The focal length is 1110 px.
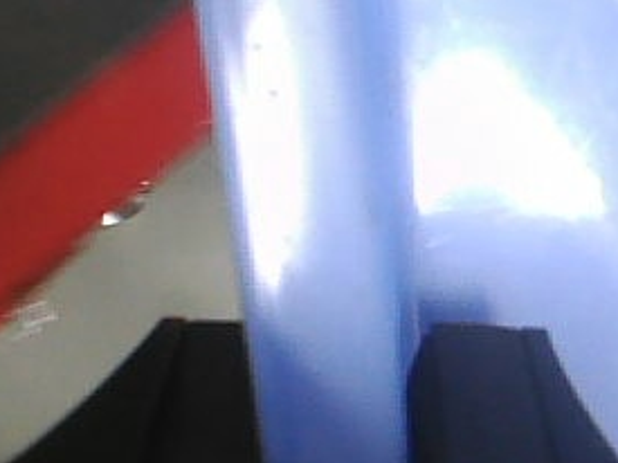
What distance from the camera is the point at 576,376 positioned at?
0.14 metres

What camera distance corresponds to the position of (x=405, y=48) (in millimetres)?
128

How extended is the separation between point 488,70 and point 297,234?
4.5 centimetres

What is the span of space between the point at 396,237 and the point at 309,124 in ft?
0.05

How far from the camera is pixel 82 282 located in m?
0.28

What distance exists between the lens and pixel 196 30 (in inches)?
10.69

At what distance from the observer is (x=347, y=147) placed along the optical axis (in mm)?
96

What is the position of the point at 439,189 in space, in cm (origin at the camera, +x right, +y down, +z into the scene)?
(1.6, -0.5, 13.4)

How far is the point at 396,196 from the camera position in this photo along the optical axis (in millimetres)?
105

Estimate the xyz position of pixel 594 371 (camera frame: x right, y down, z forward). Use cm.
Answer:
(3.7, 1.8, 14.4)

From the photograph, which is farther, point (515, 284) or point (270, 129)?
point (515, 284)

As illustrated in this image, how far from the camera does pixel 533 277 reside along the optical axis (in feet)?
0.45

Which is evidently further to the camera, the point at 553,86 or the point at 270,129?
the point at 553,86

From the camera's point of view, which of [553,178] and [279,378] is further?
[553,178]

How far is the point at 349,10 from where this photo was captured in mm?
95

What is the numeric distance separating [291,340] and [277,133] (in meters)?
0.02

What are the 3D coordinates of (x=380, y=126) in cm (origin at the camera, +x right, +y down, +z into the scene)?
(0.6, -0.9, 9.9)

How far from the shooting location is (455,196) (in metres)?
0.13

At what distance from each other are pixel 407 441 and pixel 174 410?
0.82 inches
